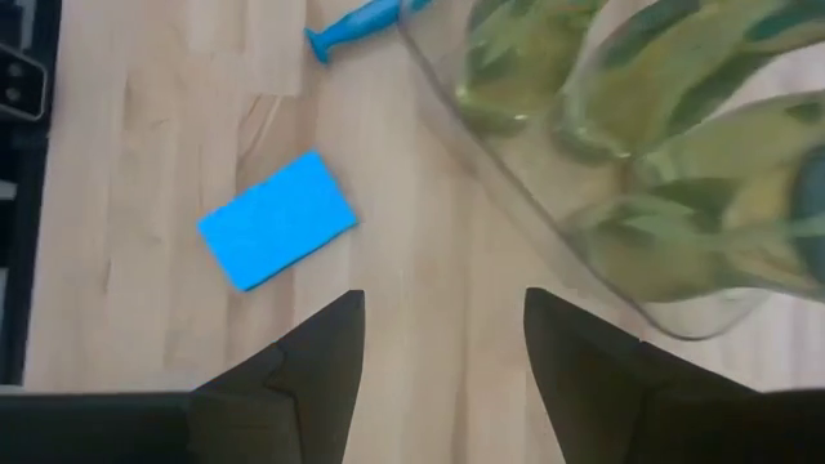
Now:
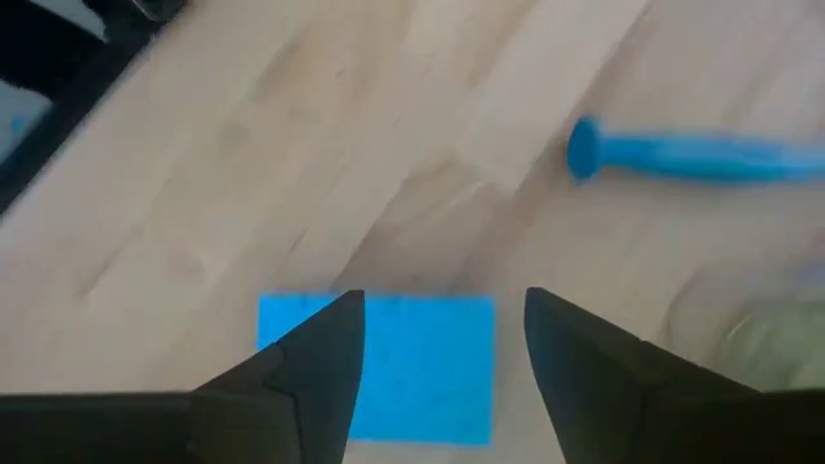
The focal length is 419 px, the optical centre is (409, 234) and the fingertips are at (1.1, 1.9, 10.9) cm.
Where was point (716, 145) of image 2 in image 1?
[377, 2]
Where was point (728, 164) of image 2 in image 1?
[389, 7]
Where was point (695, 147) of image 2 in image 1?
[366, 10]
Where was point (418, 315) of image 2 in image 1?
[281, 181]
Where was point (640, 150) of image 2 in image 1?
[340, 28]
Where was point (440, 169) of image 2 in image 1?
[253, 105]
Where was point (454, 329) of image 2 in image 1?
[303, 177]
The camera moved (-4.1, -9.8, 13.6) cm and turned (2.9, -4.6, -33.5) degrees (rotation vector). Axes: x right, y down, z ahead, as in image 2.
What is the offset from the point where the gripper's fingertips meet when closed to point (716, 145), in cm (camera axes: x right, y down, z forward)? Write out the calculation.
Same point in image 1: (377, 2)
Lens distortion: small
Corrected for the turn = (377, 2) rotated by (-2.9, 4.6, 33.5) degrees = (534, 56)
Disparity in x = 534 - 716 = -182 px
Pixels from centre = 534 - 409 = 125 px
Depth = (focal length * move right - pixels from centre * move ahead) / disparity = (419 * (-4.1) - 125 * 13.6) / (-182) = (-1717.9 - 1700) / (-182) = -3417.9 / (-182) = 18.8 cm
Right of the camera ~ 14.0 cm
Down from the camera ~ -4.1 cm
Offset = (right, down, depth) - fingertips = (14.0, -4.1, 18.8) - (1.1, 1.9, 10.9) = (12.9, -6.0, 7.9) cm
Between the fingers? no
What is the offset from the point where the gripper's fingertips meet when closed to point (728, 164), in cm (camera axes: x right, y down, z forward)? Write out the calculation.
Same point in image 1: (389, 7)
Lens distortion: small
Corrected for the turn = (389, 7) rotated by (-2.9, 4.6, 33.5) degrees = (542, 66)
Disparity in x = 542 - 728 = -186 px
Pixels from centre = 542 - 409 = 133 px
Depth = (focal length * move right - pixels from centre * move ahead) / disparity = (419 * (-4.1) - 133 * 13.6) / (-186) = (-1717.9 - 1808.8) / (-186) = -3526.7 / (-186) = 19.0 cm
Right of the camera ~ 14.7 cm
Down from the camera ~ -3.2 cm
Offset = (right, down, depth) - fingertips = (14.7, -3.2, 19.0) - (1.1, 1.9, 10.9) = (13.6, -5.1, 8.1) cm
Between the fingers? no
